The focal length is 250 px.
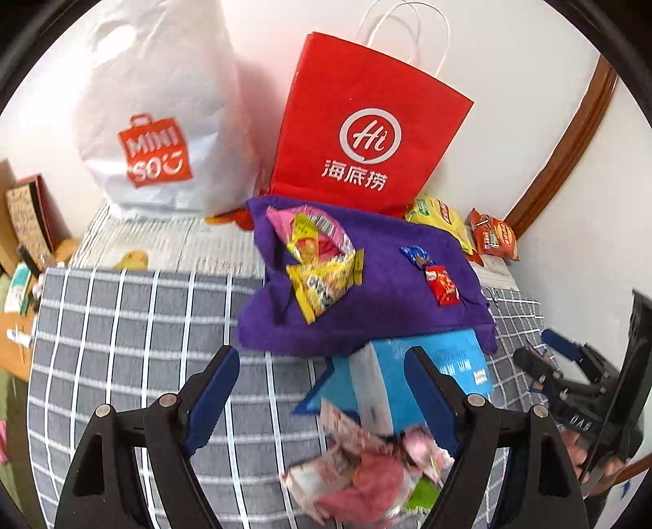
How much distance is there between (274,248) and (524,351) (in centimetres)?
27.7

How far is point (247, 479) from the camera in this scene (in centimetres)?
15.8

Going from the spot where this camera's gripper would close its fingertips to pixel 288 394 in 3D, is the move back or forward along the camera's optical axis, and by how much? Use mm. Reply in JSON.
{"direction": "forward", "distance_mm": 90}

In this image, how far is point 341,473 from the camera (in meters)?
0.171

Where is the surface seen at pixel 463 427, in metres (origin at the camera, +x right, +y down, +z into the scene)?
(0.045, 0.046, 0.060)

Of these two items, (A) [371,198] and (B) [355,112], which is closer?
(B) [355,112]

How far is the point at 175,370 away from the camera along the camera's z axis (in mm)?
194

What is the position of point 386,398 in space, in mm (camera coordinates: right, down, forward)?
(54, 97, 190)

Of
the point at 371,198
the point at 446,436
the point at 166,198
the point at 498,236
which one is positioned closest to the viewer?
the point at 446,436

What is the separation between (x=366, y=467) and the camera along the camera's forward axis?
15.6 centimetres

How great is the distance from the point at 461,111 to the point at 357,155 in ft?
0.541

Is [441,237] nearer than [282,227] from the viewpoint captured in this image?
No

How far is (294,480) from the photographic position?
161mm

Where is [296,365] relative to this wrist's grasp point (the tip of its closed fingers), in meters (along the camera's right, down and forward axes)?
(-0.025, 0.047, 0.109)

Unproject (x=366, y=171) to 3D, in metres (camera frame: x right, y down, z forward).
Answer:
(0.064, -0.158, 0.328)

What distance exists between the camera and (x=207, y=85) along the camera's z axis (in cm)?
16.5

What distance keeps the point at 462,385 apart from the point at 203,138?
37.6cm

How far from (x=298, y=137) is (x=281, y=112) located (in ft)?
0.340

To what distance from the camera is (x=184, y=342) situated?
21.3 cm

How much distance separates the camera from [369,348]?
222 millimetres

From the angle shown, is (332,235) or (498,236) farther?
(498,236)

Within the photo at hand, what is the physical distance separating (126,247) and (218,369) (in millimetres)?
283

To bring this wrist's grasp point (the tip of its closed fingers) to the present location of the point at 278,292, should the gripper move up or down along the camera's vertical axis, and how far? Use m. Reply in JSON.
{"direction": "up", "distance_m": 0.025}

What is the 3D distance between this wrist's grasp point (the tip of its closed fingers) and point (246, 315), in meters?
0.115

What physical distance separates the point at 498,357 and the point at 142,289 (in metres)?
0.509

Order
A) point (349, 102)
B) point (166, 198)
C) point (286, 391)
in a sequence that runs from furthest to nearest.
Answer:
point (166, 198)
point (349, 102)
point (286, 391)

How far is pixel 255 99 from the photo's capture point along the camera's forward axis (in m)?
0.299
